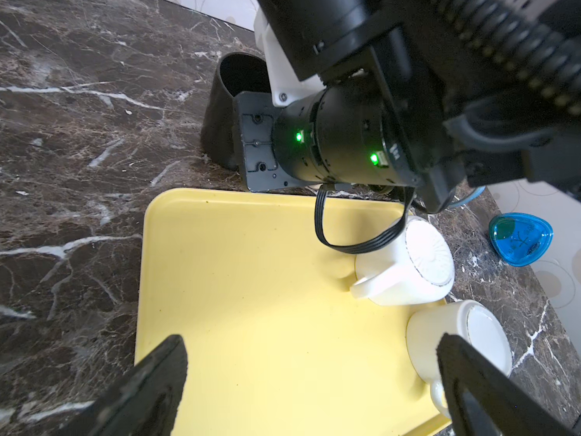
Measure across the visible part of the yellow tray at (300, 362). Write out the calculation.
Physical size ≈ 31.8 cm
Edges: (138, 312), (413, 312)
Size in pixels = 413 - 138 = 275 px
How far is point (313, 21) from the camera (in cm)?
9.6
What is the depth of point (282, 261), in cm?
29.9
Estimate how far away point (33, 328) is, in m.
0.19
